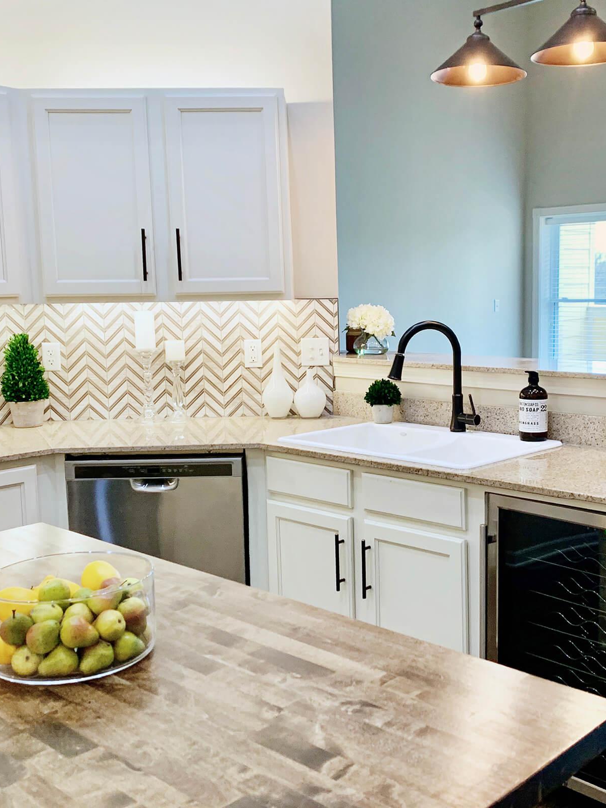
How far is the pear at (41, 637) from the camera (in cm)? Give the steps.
Endpoints: (43, 621), (43, 655)
Physical size ≈ 4.8 cm
Apparent size = 655 − 621 = 34 px
Focal length ≈ 880 px
Depth = focal length × physical size / apparent size = 880 × 4.8 / 34 = 124.2 cm
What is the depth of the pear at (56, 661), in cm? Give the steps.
Endpoints: (38, 665), (79, 665)
Physical size ≈ 5.7 cm
Apparent size = 79 − 38 = 41 px
Depth = focal length × physical size / apparent size = 880 × 5.7 / 41 = 122.3 cm
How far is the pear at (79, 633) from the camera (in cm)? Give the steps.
Endpoints: (60, 636), (99, 636)
Physical size ≈ 5.6 cm
Apparent size = 99 − 60 = 39 px
Depth = focal length × physical size / apparent size = 880 × 5.6 / 39 = 126.4 cm
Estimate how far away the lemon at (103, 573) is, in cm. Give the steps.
Endpoints: (81, 576), (120, 576)
Physical size ≈ 6.3 cm
Apparent size = 120 − 81 = 39 px
Depth = focal length × physical size / apparent size = 880 × 6.3 / 39 = 142.2 cm
